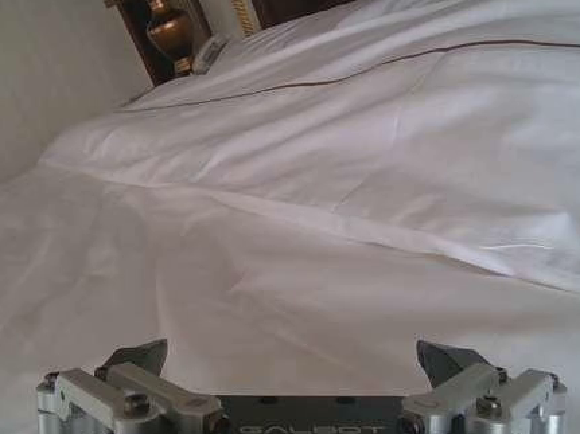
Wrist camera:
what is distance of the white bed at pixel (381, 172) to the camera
415mm
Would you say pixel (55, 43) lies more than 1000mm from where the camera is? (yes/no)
Yes
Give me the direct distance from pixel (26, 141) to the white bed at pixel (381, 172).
3327mm
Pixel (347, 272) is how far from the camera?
370mm
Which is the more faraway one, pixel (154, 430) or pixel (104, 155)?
Pixel (104, 155)
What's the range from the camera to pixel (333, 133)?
486mm
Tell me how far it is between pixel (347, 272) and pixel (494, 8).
285mm
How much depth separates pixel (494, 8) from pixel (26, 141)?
2753mm
